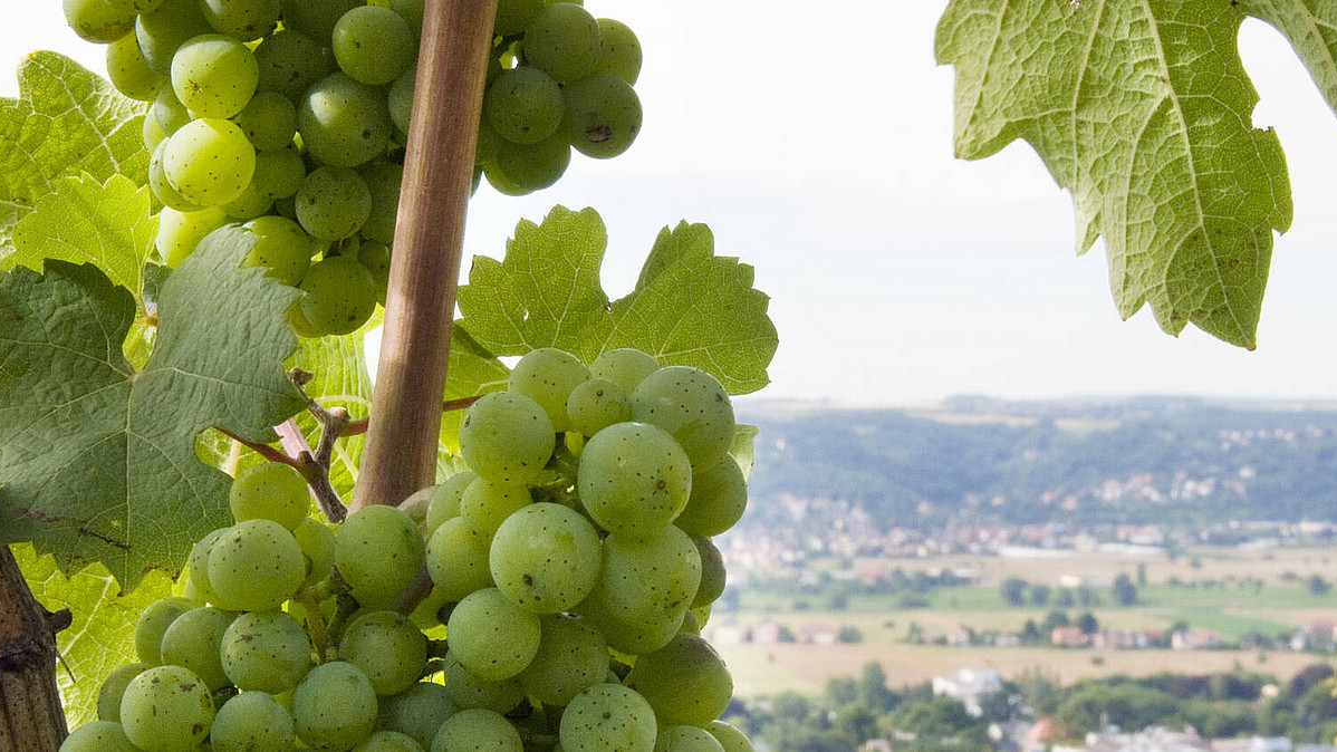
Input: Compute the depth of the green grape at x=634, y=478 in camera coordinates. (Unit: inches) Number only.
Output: 7.5
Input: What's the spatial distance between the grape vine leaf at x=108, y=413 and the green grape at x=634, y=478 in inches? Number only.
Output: 3.3
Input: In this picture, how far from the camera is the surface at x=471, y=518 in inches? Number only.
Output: 8.0
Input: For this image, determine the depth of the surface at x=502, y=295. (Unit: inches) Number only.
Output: 10.7
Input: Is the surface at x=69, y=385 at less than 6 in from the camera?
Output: no
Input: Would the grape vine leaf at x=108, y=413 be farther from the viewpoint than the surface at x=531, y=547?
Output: yes
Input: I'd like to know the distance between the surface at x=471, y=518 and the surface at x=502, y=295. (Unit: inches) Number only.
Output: 2.9
